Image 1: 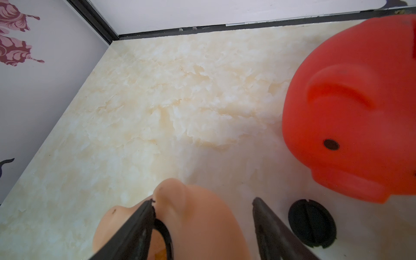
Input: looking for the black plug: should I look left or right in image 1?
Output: right
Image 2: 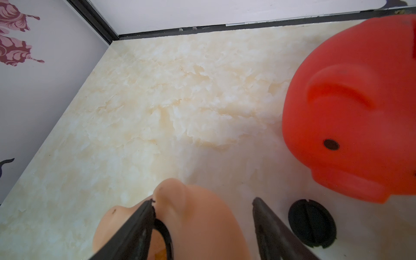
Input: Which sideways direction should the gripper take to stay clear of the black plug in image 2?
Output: left
